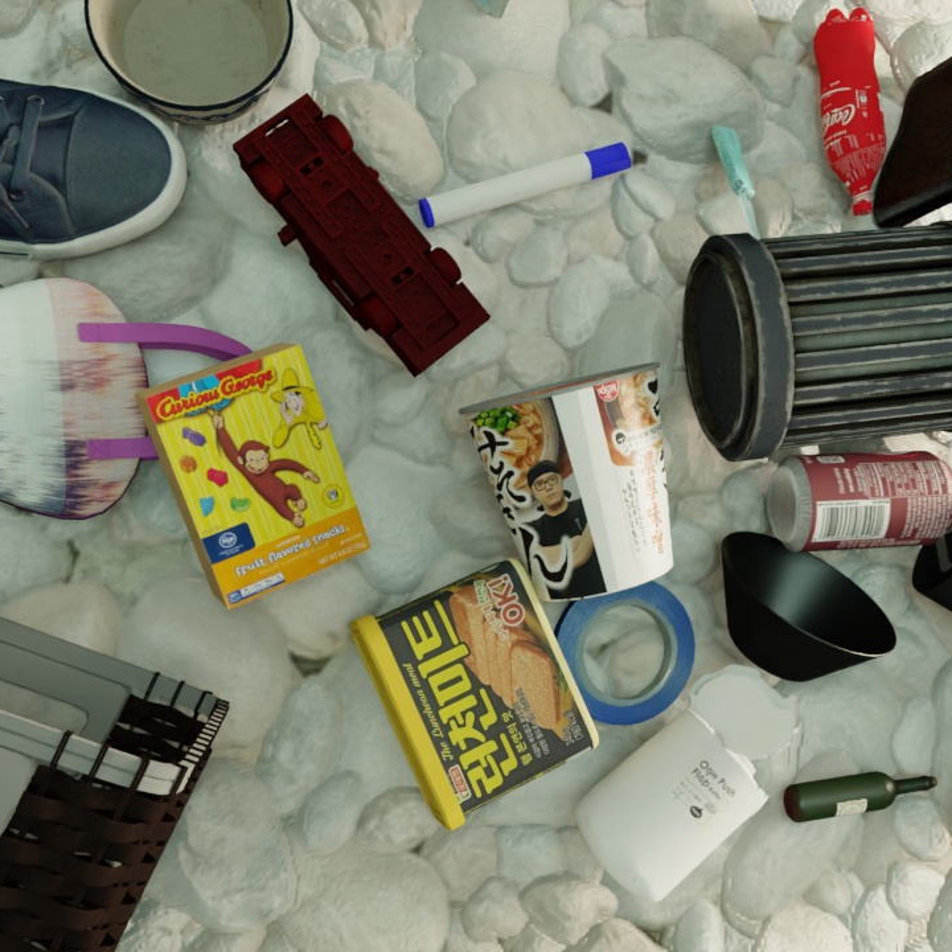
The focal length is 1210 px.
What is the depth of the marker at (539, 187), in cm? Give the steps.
Edge pixels: (420, 215), (633, 154)
Real span parallel to the image plane: about 14.4 cm
Span in pixels = sqrt((633 - 420)^2 + (215 - 154)^2) = 222 px
Distance from the camera = focal length * real span / span in pixels = 1210 * 14.4 / 222 = 78.5 cm
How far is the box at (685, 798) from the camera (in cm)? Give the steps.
Edge pixels: (612, 878), (793, 699)
Real span parallel to the image plane: about 15.7 cm
Span in pixels = sqrt((793 - 612)^2 + (878 - 699)^2) = 255 px
Distance from the camera = focal length * real span / span in pixels = 1210 * 15.7 / 255 = 74.5 cm
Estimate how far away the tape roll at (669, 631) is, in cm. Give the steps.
Edge pixels: (566, 661), (693, 629)
Real span parallel to the image plane: about 8.3 cm
Span in pixels = sqrt((693 - 566)^2 + (661 - 629)^2) = 131 px
Distance from the camera = focal length * real span / span in pixels = 1210 * 8.3 / 131 = 76.7 cm
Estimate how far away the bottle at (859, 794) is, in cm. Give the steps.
Edge pixels: (783, 806), (937, 782)
Real span parallel to the image plane: about 10.2 cm
Span in pixels = sqrt((937 - 783)^2 + (806 - 782)^2) = 156 px
Distance from the camera = focal length * real span / span in pixels = 1210 * 10.2 / 156 = 79.1 cm
